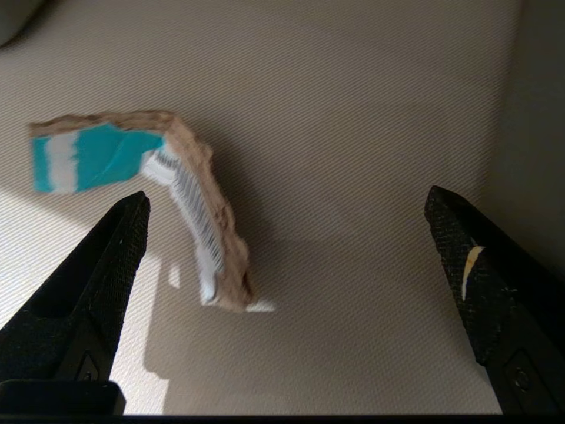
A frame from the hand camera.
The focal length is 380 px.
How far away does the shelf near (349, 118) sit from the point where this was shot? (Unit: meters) 0.204 meters
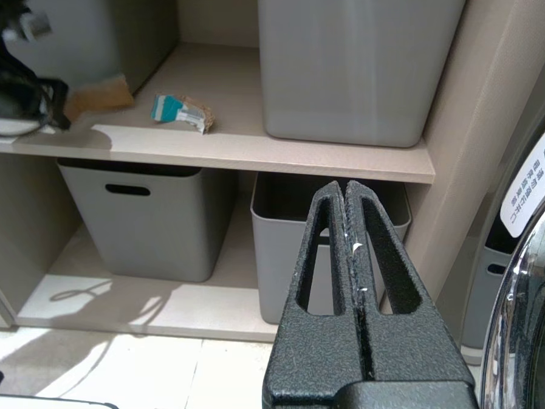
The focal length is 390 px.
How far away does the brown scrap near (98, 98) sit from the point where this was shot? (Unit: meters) 0.643 meters
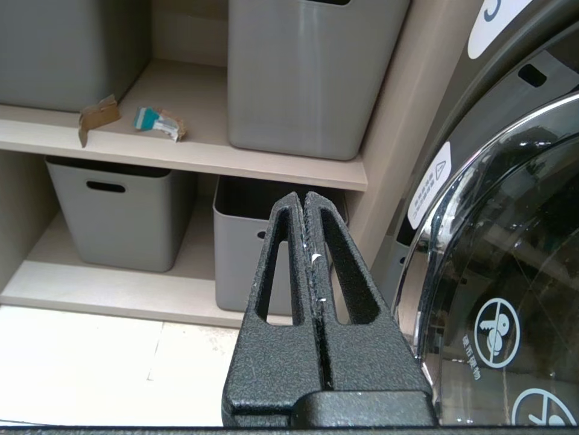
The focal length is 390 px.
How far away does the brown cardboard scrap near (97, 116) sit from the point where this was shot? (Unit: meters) 0.691 meters
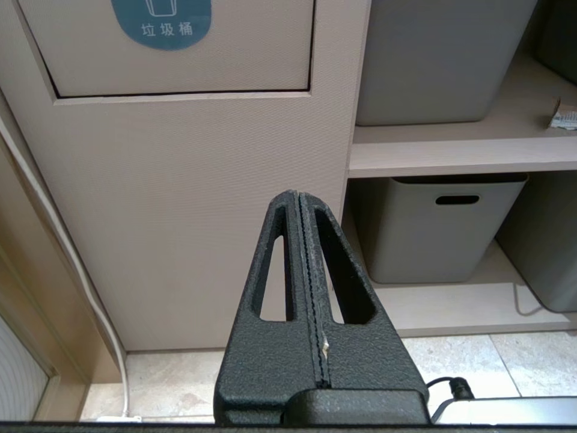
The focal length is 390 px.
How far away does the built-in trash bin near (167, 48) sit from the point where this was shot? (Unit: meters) 0.427 meters
